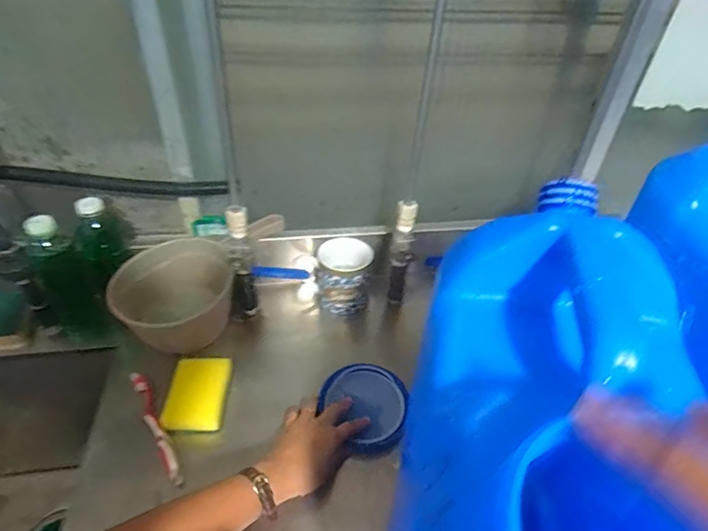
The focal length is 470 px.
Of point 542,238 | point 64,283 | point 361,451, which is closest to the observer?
point 542,238

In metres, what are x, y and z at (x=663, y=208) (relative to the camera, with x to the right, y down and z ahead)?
(0.303, -0.056, 0.457)

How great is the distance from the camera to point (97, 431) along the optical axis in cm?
76.3

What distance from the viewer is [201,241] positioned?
2.479ft

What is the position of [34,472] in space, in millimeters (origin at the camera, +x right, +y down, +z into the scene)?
(-618, 400, 903)

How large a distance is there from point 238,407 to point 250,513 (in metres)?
0.24

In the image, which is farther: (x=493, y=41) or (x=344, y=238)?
(x=493, y=41)

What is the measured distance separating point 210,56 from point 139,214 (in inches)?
12.84

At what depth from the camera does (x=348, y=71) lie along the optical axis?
2.945 ft

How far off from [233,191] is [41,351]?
386mm

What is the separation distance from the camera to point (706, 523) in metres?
0.12

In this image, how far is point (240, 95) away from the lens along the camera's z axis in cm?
84.0

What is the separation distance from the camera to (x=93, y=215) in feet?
2.17

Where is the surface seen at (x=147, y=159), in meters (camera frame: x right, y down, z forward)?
(-0.362, -0.186, 0.816)

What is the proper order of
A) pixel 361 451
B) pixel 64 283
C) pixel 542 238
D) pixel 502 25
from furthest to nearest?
1. pixel 502 25
2. pixel 64 283
3. pixel 361 451
4. pixel 542 238

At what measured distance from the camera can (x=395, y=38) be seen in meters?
0.88

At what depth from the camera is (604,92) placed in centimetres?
74.6

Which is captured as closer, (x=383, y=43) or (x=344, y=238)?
(x=344, y=238)

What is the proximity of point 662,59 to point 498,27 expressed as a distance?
0.905 ft

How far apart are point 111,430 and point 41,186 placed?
0.42 m

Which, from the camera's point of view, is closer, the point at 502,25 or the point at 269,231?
the point at 269,231

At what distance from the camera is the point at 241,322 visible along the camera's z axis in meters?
0.77

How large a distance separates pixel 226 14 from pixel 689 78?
0.76 meters
